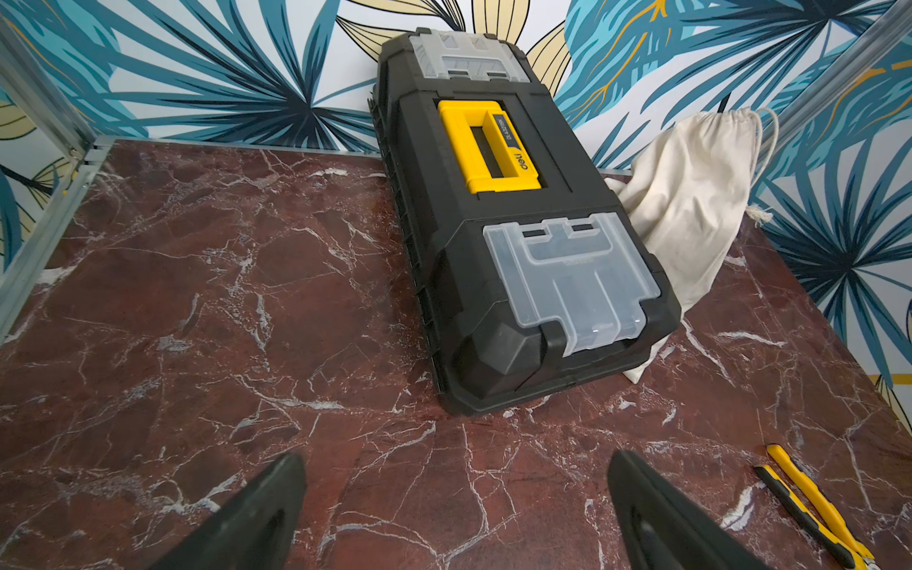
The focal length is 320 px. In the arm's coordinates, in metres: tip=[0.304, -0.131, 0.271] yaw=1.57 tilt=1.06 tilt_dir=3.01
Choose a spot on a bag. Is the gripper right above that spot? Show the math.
Bag: at (690, 198)
Where the gripper would land: (391, 493)
Offset right in the picture ~ 0.220 m
Offset up in the picture ~ 0.201 m
Picture right, in the arm's axes = (cos(yaw), sin(yaw)) = (cos(1.57), sin(1.57)) = (0.001, 1.000)
Picture up, in the arm's axes = (-sin(yaw), cos(yaw)) = (-1.000, 0.001)
Move = offset right * picture right + offset up * picture up = 0.220 * (0.001, 1.000) + 0.201 * (-1.000, 0.001) = (-0.201, 0.220) m
Target = tip + move = (0.304, -0.131) + (-0.201, 0.220) = (0.103, 0.089) m
Distance to move = sqrt((-0.201)**2 + 0.220**2) = 0.298 m
Lined up (within 0.02 m)? 0.298 >= 0.02, so no
